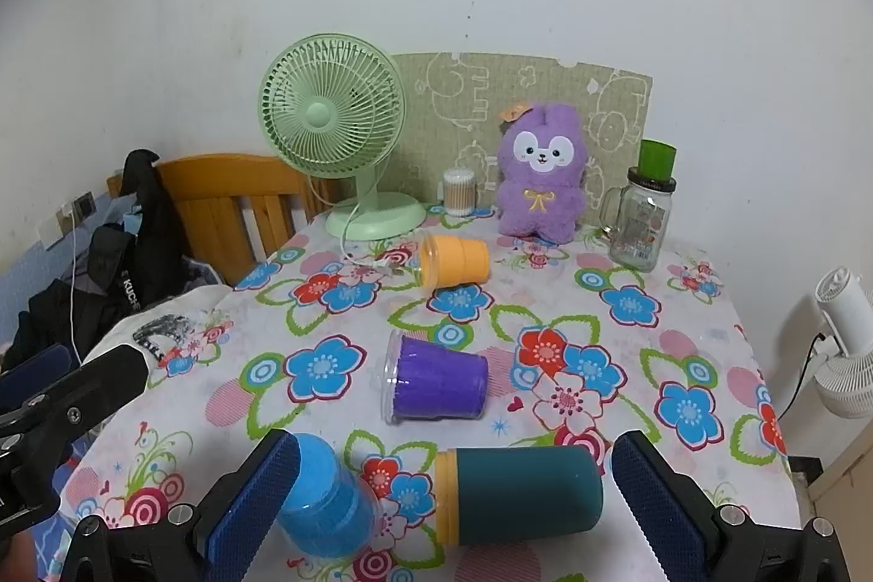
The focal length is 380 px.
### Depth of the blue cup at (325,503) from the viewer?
Its depth is about 0.185 metres.

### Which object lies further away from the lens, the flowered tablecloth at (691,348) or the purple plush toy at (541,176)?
The purple plush toy is further away.

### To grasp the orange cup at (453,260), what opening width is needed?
0.061 metres, roughly.

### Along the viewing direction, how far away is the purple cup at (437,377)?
Its depth is about 0.283 metres.

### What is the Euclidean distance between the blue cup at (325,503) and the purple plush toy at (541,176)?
Around 0.497 metres, point to point.

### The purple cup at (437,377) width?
It measures about 0.079 metres.

